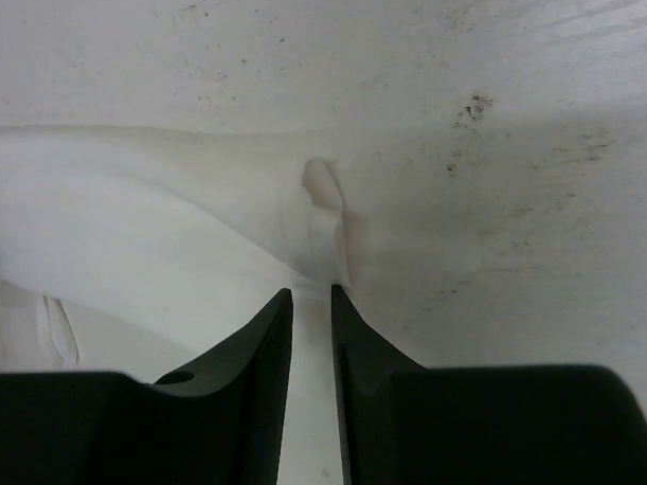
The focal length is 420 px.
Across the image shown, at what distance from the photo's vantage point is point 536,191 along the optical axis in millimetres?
116

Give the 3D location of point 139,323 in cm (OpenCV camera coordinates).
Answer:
(-10.9, 4.8, 24.6)

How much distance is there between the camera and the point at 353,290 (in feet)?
0.52

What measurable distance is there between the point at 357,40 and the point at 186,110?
84 mm

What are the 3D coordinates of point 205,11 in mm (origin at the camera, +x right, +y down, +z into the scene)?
(-45, -88, 157)

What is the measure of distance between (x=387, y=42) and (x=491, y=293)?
8.4 cm

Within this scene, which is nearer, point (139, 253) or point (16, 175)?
point (139, 253)

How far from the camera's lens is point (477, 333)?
5.40 inches

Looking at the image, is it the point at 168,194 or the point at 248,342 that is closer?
the point at 248,342

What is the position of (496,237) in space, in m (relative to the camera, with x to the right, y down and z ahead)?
(0.052, -0.001, 0.125)

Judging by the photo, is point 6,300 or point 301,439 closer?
point 301,439

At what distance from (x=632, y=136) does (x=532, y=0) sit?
4.2cm

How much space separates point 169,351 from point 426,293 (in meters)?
0.16

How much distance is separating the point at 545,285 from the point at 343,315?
0.06 metres

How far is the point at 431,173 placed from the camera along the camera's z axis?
130 millimetres

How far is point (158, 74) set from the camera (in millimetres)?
180

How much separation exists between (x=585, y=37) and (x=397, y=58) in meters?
0.05

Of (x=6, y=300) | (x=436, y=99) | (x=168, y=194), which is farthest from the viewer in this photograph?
(x=6, y=300)

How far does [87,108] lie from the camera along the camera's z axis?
21.4 cm

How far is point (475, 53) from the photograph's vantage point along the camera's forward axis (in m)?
0.11

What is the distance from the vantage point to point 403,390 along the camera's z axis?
3.2cm

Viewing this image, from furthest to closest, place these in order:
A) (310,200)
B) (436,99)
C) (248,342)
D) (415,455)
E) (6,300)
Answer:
(6,300) > (310,200) > (436,99) > (248,342) > (415,455)

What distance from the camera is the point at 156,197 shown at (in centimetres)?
20.4
